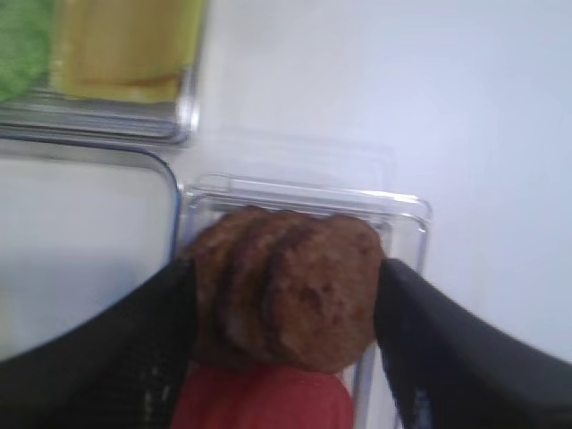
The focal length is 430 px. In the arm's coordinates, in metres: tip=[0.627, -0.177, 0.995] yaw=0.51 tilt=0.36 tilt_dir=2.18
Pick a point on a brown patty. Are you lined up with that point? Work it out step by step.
Brown patty: pixel (320, 290)
Where the gripper would land: (293, 245)
Gap right in the picture ≈ 0.014 m
Gap up in the picture ≈ -0.025 m
Picture right, in the arm's axes = (cos(yaw), sin(yaw)) = (cos(0.51), sin(0.51)) = (0.873, 0.488)
Picture up, in the arm's axes = (-sin(yaw), cos(yaw)) = (-0.488, 0.873)
Move = gap right * picture right + gap up * picture up = 0.014 * (0.873, 0.488) + (-0.025) * (-0.488, 0.873) = (0.024, -0.015) m
Goal = tip + move = (0.627, -0.177) + (0.024, -0.015) = (0.651, -0.192) m
Distance to move = sqrt(0.024^2 + (-0.015)^2) = 0.028 m
Lined up (within 0.02 m)? 0.028 >= 0.02, so no
